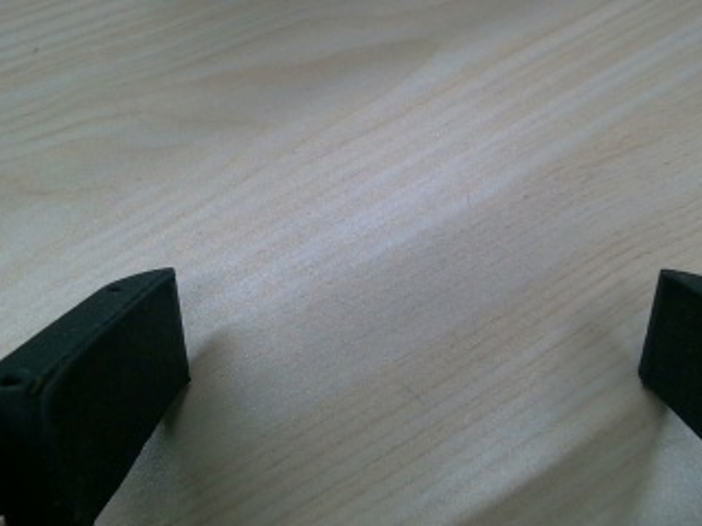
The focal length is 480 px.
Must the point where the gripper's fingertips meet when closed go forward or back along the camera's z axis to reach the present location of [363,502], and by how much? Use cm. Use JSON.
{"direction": "back", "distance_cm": 2.1}

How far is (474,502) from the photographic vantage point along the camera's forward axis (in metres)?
0.091

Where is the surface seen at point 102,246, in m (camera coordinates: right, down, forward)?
(-0.060, -0.004, 0.118)

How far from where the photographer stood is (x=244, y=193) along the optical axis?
12.2 centimetres

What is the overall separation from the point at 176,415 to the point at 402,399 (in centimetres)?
4.7

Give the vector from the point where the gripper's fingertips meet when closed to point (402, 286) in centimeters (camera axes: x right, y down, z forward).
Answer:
(-0.3, -0.2, -0.3)

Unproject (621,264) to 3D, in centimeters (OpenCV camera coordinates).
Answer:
(6.4, 0.0, 10.9)

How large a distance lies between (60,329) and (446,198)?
86mm

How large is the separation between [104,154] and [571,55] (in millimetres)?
136

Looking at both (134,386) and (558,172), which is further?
(558,172)

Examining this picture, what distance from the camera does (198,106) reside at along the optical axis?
13.5 centimetres

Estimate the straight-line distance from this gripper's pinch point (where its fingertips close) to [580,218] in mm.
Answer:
46

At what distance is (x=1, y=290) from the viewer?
0.114 meters

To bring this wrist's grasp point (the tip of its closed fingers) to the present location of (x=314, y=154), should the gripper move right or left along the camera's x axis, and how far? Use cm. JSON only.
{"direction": "left", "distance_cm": 2.4}

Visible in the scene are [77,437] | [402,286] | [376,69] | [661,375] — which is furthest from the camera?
[376,69]

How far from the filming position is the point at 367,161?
0.410 feet

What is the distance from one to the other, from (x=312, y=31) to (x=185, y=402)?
0.112 meters

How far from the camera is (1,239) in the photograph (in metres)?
0.120

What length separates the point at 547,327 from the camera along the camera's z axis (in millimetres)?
104

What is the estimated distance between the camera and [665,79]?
13.3cm

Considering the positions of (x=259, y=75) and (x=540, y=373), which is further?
(x=259, y=75)

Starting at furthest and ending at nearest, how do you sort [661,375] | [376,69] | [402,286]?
[376,69]
[402,286]
[661,375]

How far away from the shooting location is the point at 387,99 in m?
0.134

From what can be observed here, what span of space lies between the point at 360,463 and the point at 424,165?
0.241 ft

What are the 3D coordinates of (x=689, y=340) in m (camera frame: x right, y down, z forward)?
(0.056, 0.013, 0.075)

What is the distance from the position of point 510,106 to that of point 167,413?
0.116 meters
